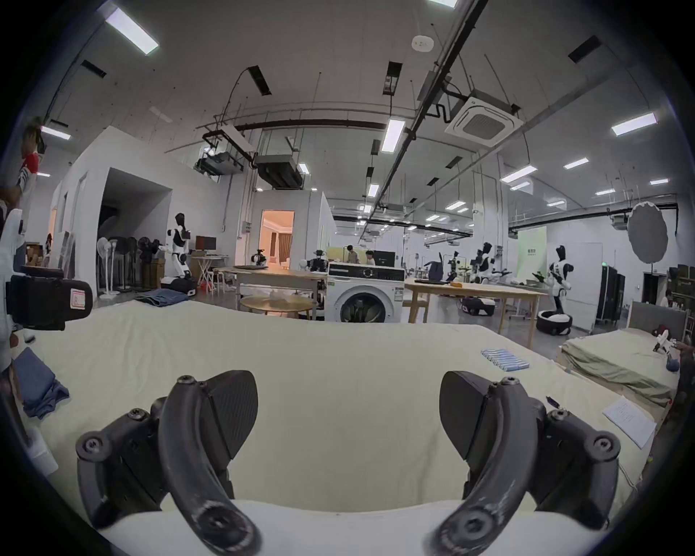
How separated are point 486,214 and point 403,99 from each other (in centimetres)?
449.2

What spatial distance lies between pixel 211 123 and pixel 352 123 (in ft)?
12.081

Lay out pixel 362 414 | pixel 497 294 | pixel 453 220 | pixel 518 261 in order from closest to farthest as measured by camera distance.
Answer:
pixel 362 414, pixel 497 294, pixel 518 261, pixel 453 220

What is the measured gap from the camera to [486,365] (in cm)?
56.3

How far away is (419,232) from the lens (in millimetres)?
8285

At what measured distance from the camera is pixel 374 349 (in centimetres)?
70.9

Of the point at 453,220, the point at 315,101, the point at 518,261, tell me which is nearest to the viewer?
the point at 315,101

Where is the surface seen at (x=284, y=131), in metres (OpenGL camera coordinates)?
(-2.169, 5.057, -5.761)

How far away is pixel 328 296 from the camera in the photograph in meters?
1.553

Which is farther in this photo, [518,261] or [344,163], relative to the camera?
[344,163]

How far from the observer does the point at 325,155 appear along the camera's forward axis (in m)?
7.430

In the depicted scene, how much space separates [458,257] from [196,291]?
7.707 metres

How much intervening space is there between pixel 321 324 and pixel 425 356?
0.505 metres

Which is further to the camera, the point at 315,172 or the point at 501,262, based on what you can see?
the point at 315,172

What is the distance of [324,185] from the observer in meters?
8.725

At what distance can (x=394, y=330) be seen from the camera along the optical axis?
0.946 meters

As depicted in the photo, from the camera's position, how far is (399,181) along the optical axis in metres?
8.666

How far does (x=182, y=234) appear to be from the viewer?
296.7 cm

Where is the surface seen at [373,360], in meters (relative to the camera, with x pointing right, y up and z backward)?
(0.083, -0.264, -0.624)

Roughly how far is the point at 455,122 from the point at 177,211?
20.454 ft

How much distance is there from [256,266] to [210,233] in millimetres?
4775

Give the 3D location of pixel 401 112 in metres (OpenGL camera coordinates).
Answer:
(1.233, 3.734, -3.570)

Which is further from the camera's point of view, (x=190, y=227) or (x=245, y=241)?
(x=245, y=241)
